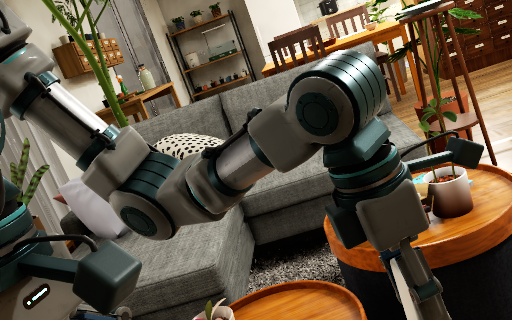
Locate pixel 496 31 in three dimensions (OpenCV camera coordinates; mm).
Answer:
(2202, -1177, 4413)

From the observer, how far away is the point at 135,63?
5581 mm

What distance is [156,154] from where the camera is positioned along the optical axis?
2.069 feet

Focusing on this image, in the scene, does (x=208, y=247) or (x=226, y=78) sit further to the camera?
(x=226, y=78)

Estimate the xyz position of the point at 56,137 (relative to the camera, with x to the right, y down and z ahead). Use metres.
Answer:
(-0.244, -0.027, 0.589)

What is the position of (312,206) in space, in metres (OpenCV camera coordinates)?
(0.241, 0.198, 2.053)

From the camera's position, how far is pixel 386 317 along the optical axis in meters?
1.39

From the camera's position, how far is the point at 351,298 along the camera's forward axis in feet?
3.95

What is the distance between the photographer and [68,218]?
2.27m

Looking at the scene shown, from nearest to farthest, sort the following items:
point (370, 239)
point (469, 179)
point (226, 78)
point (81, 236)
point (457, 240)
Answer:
1. point (81, 236)
2. point (370, 239)
3. point (457, 240)
4. point (469, 179)
5. point (226, 78)

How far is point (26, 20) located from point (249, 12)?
11.340 ft

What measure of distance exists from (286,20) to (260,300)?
5.50m

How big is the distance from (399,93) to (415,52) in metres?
2.43

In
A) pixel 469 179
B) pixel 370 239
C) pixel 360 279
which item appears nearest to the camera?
pixel 370 239

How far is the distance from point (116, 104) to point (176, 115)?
83.3 cm

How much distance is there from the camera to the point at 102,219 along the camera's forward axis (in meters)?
2.03

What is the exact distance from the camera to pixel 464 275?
1256 millimetres

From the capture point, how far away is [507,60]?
450.8 cm

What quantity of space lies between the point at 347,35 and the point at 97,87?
7.624 ft

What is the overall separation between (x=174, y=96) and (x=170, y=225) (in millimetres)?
4166

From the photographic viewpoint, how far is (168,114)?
8.543ft

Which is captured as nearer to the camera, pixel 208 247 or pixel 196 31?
pixel 208 247

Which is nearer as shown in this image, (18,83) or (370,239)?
(370,239)
